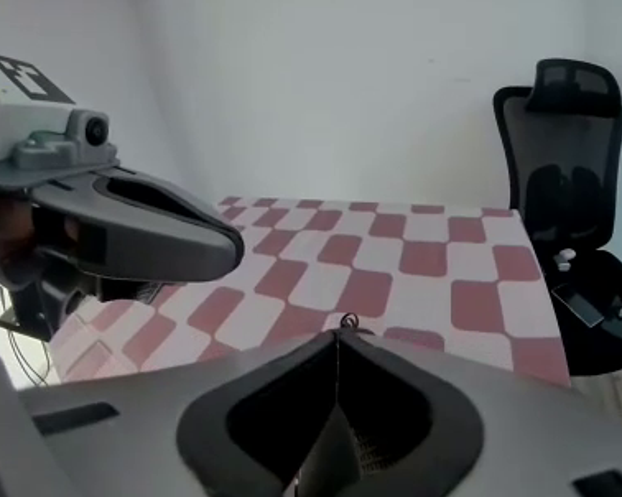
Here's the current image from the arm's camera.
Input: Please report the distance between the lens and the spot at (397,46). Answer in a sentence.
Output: I'd estimate 69 cm.
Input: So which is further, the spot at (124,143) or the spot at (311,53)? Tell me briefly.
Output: The spot at (124,143), I'd say.
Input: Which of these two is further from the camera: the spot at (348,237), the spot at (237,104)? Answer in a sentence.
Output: It's the spot at (237,104).
